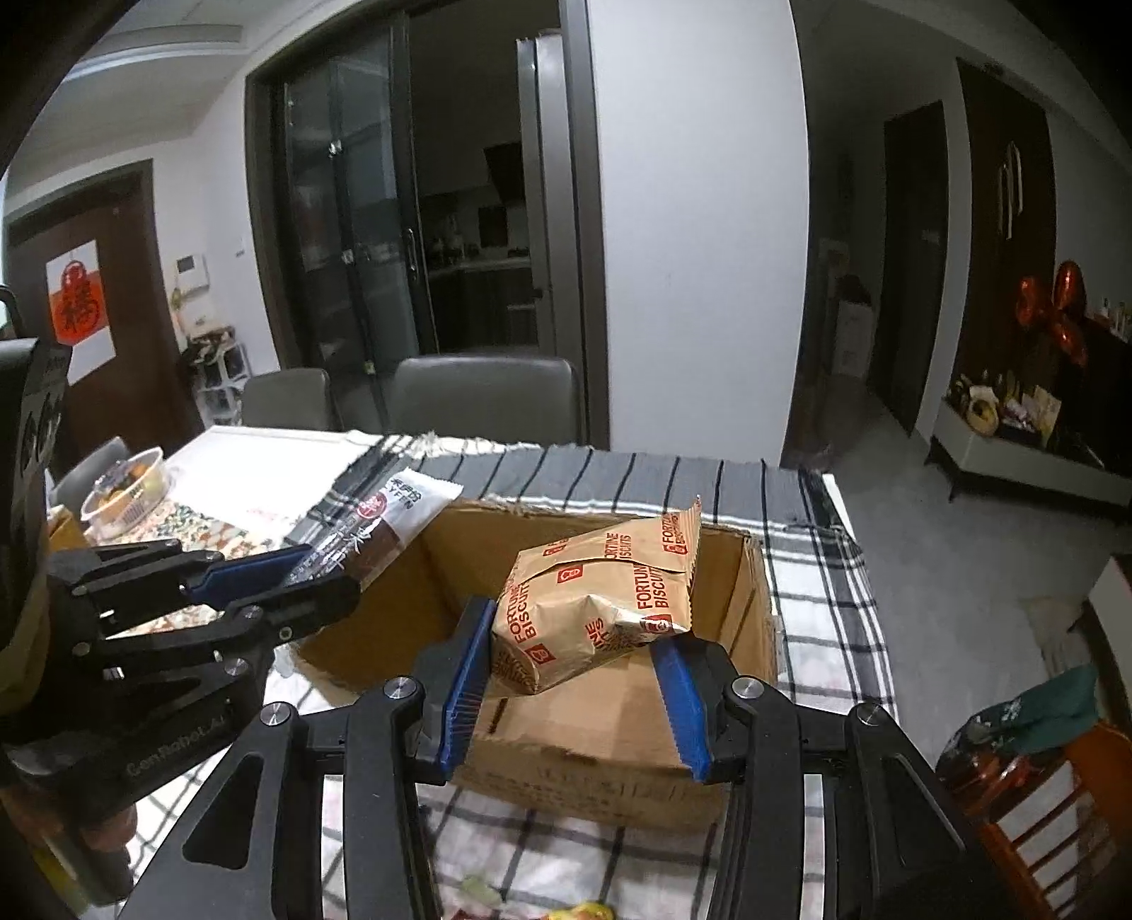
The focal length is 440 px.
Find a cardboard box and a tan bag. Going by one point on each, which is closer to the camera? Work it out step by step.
Cardboard box: at (579, 729), depth ~ 29.0 cm
Tan bag: at (579, 601), depth ~ 9.7 cm
Depths: 9.7 < 29.0
Closer: tan bag
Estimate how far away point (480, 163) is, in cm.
277.6
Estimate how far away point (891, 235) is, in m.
2.092
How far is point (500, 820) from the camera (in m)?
0.233
